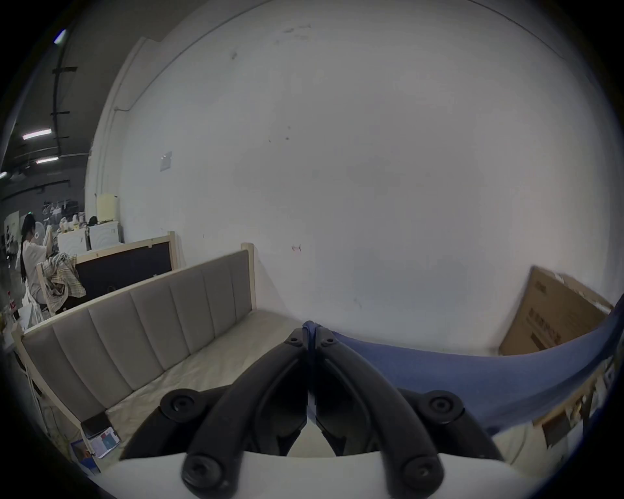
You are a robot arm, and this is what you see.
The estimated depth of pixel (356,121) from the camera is sixty-seven centimetres.
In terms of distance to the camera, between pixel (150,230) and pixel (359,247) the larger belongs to pixel (150,230).
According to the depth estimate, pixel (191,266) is sixty-three centimetres from the camera.
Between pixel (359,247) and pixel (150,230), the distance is two hundred eight centimetres.
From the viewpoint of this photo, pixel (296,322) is ninety-four centimetres away.
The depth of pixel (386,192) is seventy centimetres.
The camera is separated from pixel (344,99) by sixty-six centimetres.
